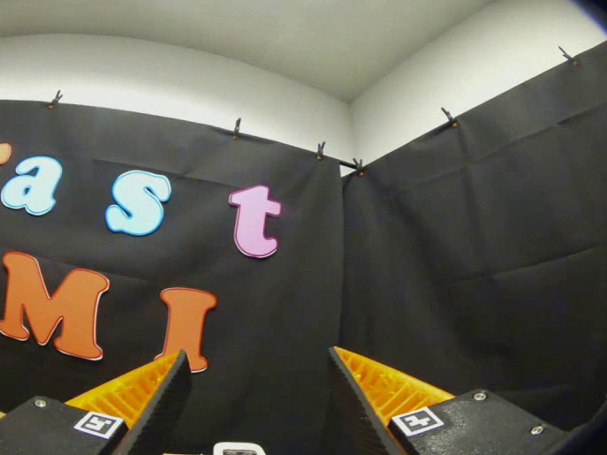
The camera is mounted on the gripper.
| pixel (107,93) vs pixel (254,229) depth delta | 28.1 cm |
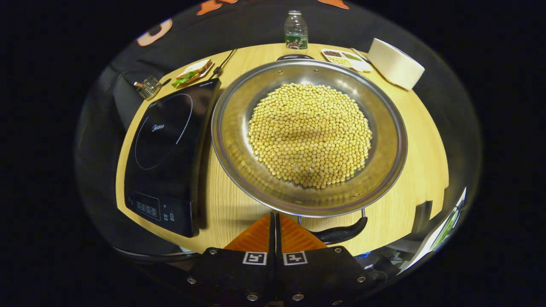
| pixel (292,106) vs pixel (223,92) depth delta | 4.0 cm |
